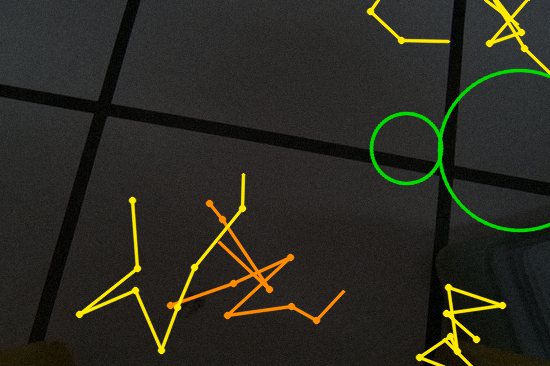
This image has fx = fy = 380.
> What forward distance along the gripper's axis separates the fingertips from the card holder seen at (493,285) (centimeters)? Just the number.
1.2
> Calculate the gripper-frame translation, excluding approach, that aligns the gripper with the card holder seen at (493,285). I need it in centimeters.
6.4 right / 1.3 up
